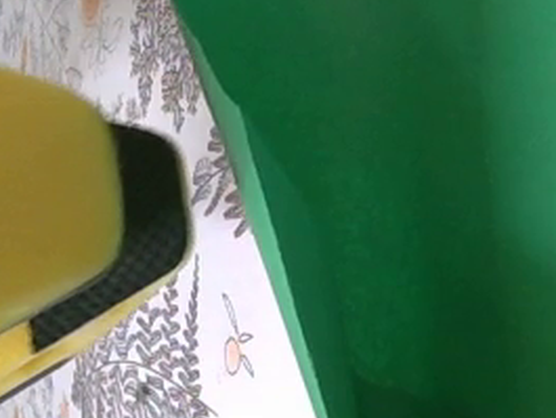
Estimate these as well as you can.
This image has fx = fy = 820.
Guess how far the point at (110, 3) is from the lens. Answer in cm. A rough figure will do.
Roughly 28 cm.
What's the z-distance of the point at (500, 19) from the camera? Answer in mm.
The camera is 83 mm from the point at (500, 19).
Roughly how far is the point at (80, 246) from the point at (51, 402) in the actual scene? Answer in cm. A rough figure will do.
About 33 cm.
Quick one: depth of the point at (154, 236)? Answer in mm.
That's 93 mm.
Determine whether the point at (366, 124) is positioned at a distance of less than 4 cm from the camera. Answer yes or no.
No
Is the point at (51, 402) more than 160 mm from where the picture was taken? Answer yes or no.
Yes
